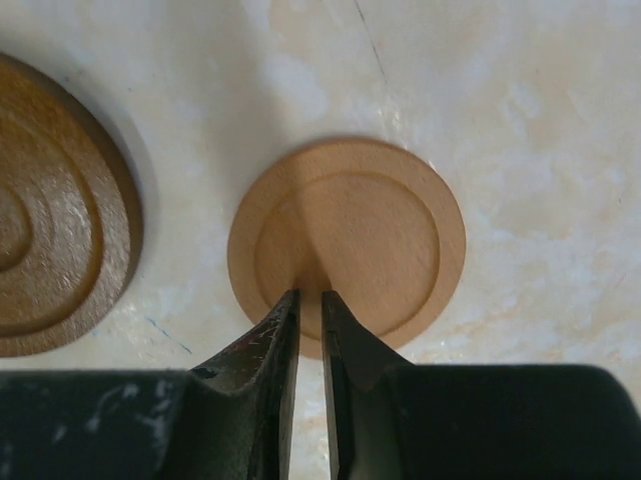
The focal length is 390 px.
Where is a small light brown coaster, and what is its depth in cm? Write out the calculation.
Pixel: (351, 215)
Edges: (228, 261), (464, 230)
Apparent size = √((464 - 228)² + (261 - 230)²) = 238 px
True size ≈ 9.0 cm
Depth = focal length · true size / apparent size = 390 · 9.0 / 238 = 14.7 cm
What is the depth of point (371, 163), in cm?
13.5
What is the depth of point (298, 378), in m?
0.172
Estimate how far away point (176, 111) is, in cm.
13.0
